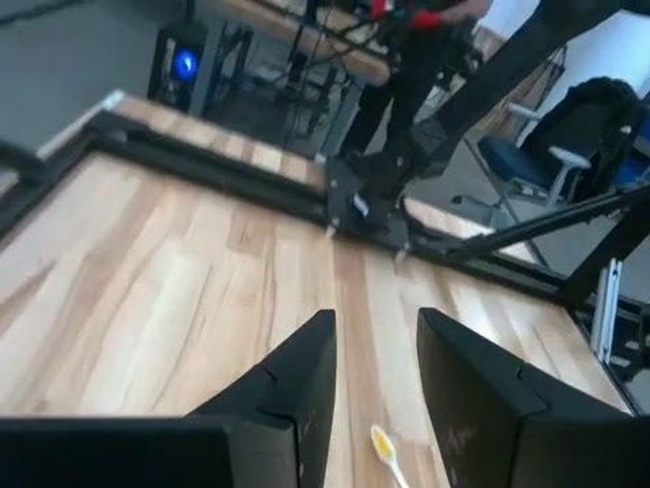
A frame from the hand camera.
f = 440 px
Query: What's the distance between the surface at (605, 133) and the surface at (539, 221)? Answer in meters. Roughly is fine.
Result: 2.2 m.
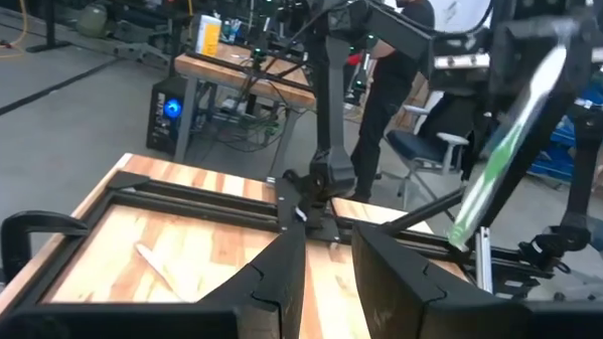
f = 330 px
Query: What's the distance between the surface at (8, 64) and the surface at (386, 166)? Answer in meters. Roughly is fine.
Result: 3.6 m.
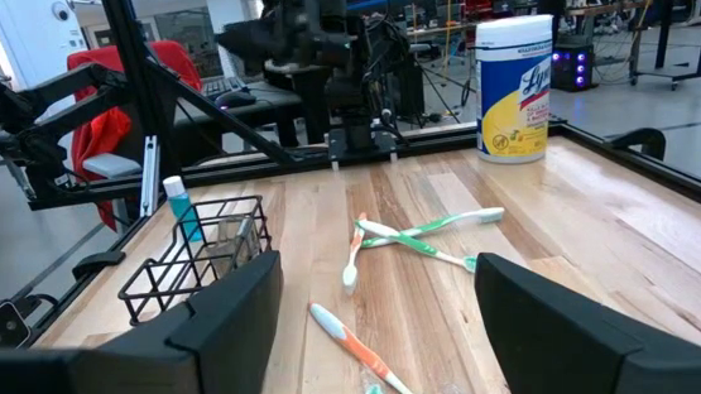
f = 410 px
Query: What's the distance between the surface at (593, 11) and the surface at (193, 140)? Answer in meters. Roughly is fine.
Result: 5.4 m.
